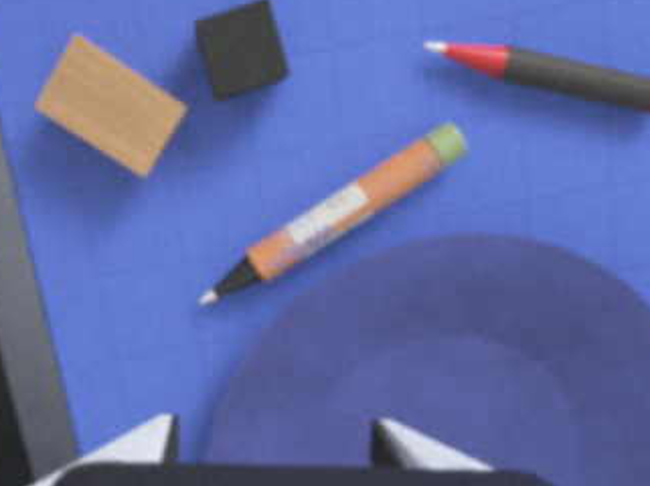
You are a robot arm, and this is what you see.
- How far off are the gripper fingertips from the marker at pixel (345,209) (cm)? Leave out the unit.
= 21.2
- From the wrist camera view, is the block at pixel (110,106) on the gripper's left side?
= yes
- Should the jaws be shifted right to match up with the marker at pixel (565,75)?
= yes
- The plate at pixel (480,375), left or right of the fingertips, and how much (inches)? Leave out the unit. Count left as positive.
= -4.9
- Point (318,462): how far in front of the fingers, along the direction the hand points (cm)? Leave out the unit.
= 22.0
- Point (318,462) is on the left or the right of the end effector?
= right
